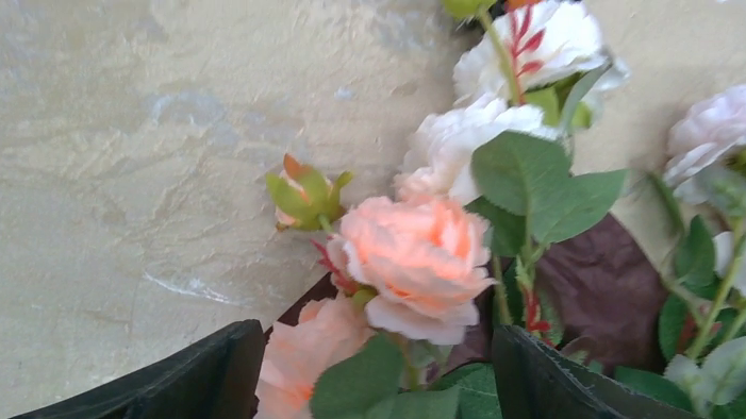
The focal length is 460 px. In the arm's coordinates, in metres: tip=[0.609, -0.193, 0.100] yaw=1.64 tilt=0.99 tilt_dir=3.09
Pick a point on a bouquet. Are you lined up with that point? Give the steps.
Bouquet: pixel (364, 390)
Where the gripper would land, going straight down: (371, 331)
Offset right in the image: about -0.001 m
Offset up in the image: about -0.021 m
Image right, in the arm's axes = (cos(yaw), sin(yaw)) = (cos(1.64), sin(1.64)) = (-0.069, 0.998)
Image up, in the arm's axes = (-sin(yaw), cos(yaw)) = (-0.998, -0.069)
Move = offset right * image right + offset up * image up = -0.001 * (-0.069, 0.998) + (-0.021) * (-0.998, -0.069) = (0.021, 0.000) m
Goal = tip + move = (0.609, -0.193) + (0.021, 0.000) = (0.630, -0.193) m
Length of the move = sqrt(0.021^2 + 0.000^2) = 0.021 m
Lined up (within 0.02 m)? 0.021 >= 0.02, so no
